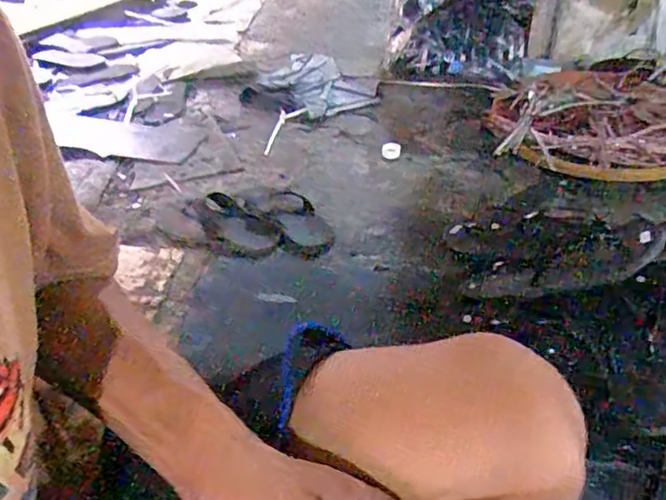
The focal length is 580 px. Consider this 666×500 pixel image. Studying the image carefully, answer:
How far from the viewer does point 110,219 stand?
1.114 metres

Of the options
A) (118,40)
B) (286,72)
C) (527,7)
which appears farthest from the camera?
(118,40)

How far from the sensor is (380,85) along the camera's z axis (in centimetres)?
144.6

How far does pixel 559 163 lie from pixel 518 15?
0.371 m

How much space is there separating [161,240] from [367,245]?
37.3 cm

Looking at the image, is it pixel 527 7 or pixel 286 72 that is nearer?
pixel 527 7

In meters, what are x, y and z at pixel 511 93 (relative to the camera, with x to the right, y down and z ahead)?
(0.414, -0.363, 1.339)

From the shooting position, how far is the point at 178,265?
39.77 inches

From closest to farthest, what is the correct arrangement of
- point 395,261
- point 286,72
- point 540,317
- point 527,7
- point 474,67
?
point 540,317 → point 395,261 → point 527,7 → point 474,67 → point 286,72

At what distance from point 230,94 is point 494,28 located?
68.0cm

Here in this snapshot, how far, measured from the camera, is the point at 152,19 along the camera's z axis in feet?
6.736

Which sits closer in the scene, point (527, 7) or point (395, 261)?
point (395, 261)

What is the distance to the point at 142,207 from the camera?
1.152m

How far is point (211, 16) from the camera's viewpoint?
6.773 feet

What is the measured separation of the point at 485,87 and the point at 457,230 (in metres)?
0.589

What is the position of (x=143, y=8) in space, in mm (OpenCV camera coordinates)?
(-673, -858, 2060)

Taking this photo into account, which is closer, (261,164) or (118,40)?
(261,164)

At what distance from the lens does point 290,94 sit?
148.6cm

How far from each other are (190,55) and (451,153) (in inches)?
35.55

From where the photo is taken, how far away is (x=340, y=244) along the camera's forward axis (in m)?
1.044

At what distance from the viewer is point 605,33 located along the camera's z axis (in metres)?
1.532

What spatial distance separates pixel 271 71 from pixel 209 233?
68.5 cm

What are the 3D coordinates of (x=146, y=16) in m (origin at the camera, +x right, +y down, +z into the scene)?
(-0.657, -0.821, 2.037)
